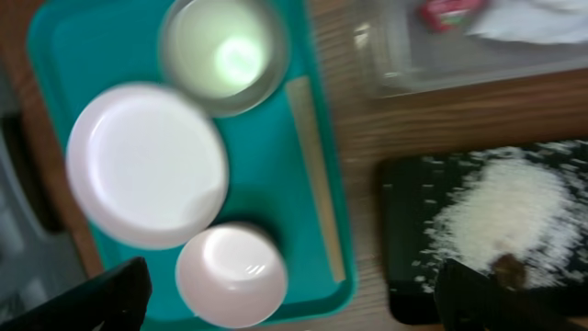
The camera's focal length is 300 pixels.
At a 30 cm opening, is the white bowl at (148,168) too wide for the gripper fingers? True or false?
false
Vertically in the frame, which direction is the pale round cup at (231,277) from the white bowl at (148,168): down or up?
down
